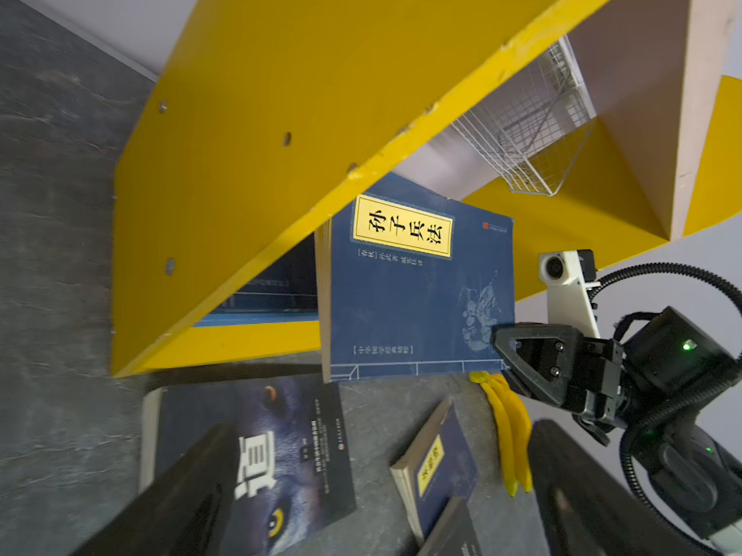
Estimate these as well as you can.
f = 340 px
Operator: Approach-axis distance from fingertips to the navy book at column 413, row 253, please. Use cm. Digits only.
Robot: 16.2
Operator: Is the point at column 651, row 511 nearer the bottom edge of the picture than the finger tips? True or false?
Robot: True
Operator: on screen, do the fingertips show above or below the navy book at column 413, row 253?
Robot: Below
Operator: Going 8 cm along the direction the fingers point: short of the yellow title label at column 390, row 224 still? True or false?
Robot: True
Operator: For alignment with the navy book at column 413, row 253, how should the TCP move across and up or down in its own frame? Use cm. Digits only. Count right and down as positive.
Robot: 3.0, 2.7
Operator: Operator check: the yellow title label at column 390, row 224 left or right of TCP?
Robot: right
